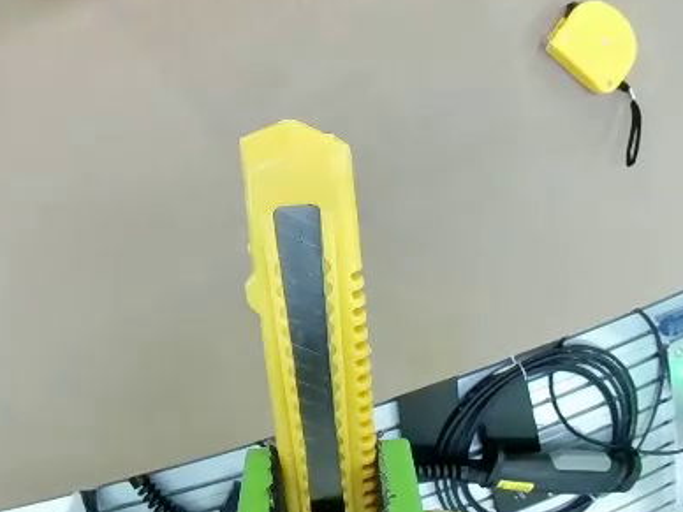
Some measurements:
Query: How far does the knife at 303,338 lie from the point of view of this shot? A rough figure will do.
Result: 0.12 m.
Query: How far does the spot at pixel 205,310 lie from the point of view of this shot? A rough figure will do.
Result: 0.43 m.
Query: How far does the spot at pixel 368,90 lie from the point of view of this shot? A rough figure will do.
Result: 0.41 m.
